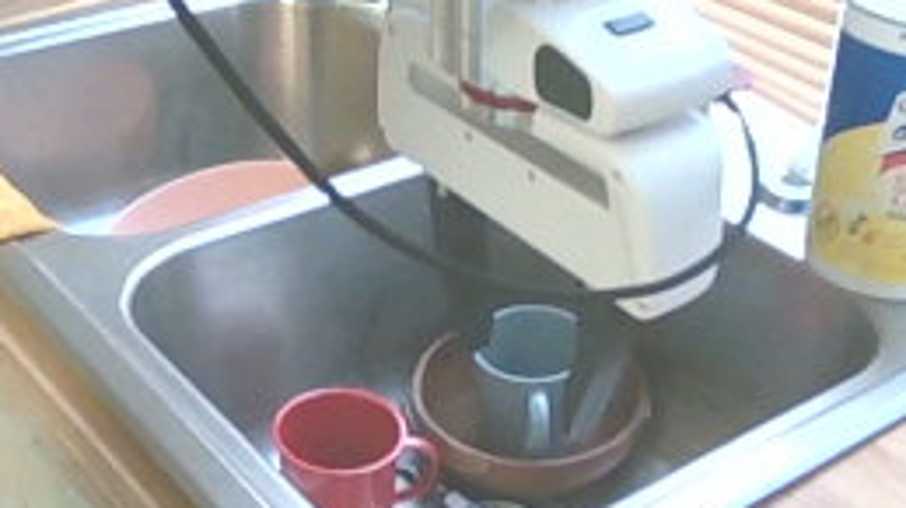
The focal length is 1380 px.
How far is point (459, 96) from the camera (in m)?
0.60
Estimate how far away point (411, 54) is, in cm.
62.0
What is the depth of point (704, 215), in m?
0.53
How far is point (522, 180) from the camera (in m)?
0.58
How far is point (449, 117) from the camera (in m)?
0.61
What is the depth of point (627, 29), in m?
0.51
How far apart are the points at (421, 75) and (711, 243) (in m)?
0.17
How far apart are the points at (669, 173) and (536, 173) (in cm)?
7.7
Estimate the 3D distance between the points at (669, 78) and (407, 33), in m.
0.16
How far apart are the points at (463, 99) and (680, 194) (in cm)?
13.0
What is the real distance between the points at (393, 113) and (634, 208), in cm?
17.8
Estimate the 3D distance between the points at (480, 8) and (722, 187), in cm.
11.4
